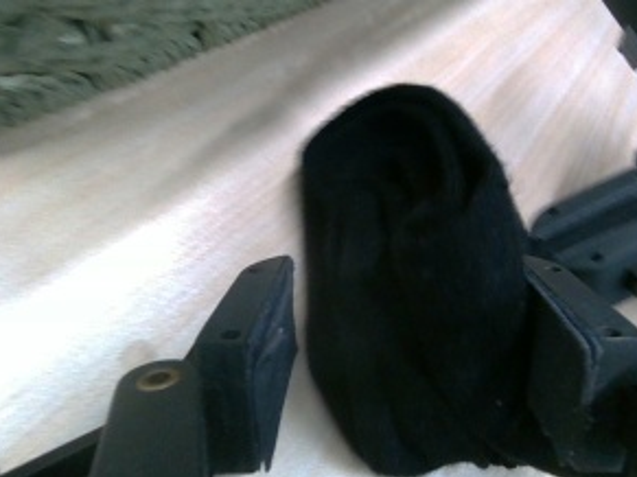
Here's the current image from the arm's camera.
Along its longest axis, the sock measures 8.5 centimeters.
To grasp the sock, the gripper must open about 4.5 centimeters.
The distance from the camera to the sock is 8.4 centimeters.
